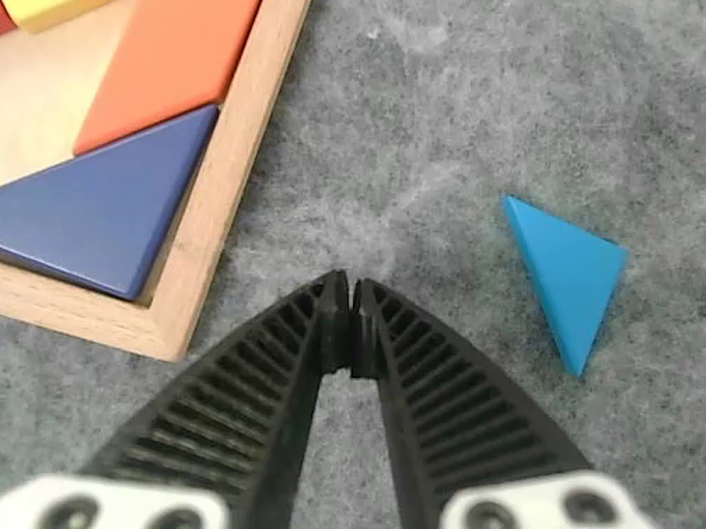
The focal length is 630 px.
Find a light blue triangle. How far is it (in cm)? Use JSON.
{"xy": [569, 272], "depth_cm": 16.0}
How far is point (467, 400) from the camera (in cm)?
9.6
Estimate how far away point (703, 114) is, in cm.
17.6
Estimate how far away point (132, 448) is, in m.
0.082
